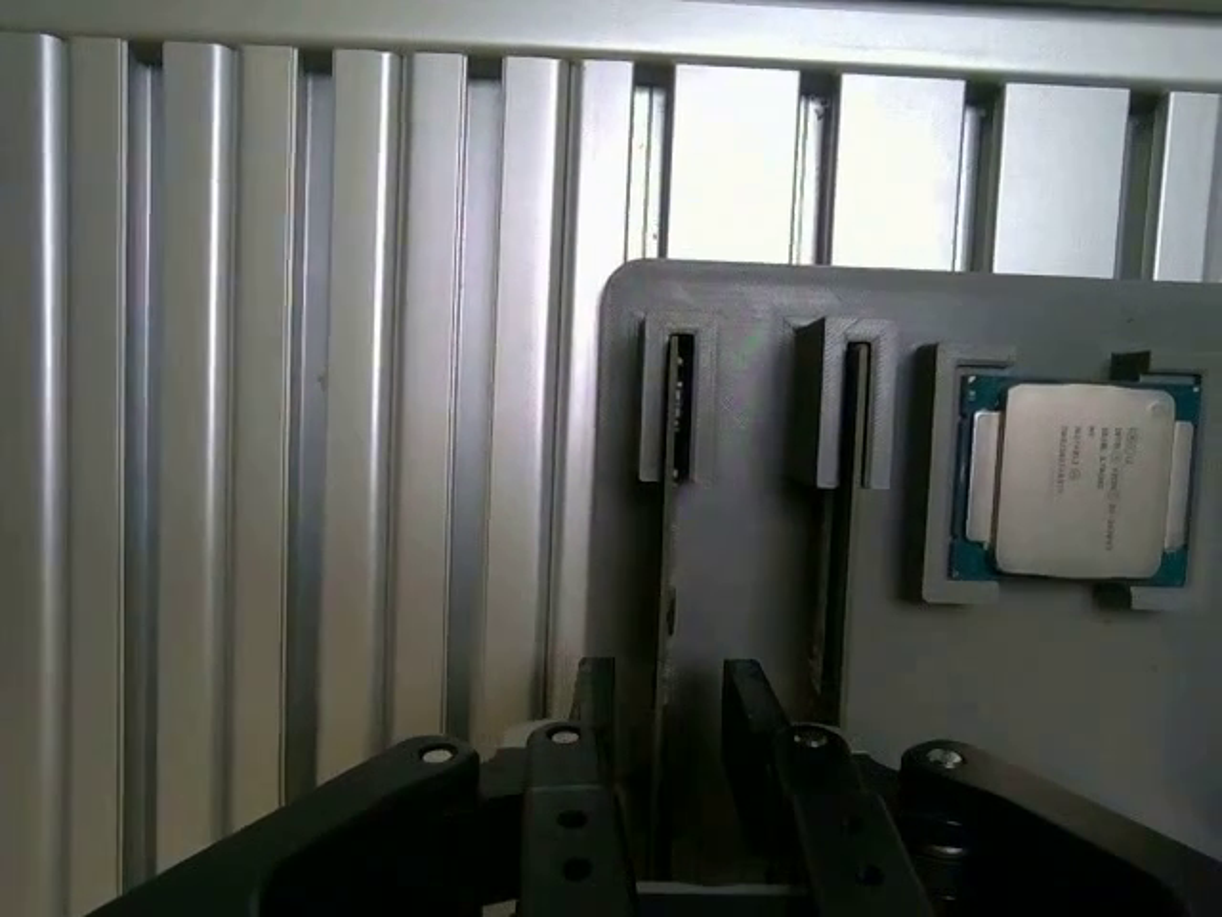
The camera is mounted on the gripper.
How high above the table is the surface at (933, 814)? The surface at (933, 814) is 87 mm above the table.
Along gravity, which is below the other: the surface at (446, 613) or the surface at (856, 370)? Of the surface at (446, 613) and the surface at (856, 370), the surface at (446, 613) is lower.
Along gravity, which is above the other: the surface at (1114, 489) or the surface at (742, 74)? Of the surface at (1114, 489) and the surface at (742, 74), the surface at (1114, 489) is higher.
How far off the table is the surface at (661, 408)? Relative to the table, the height of the surface at (661, 408) is 28 mm.
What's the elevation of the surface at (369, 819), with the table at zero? The surface at (369, 819) is 97 mm above the table.
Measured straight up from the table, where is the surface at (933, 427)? Relative to the table, the height of the surface at (933, 427) is 19 mm.
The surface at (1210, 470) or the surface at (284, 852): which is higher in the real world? The one that's higher is the surface at (284, 852).
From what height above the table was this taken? The lens's height over the table is 183 mm.
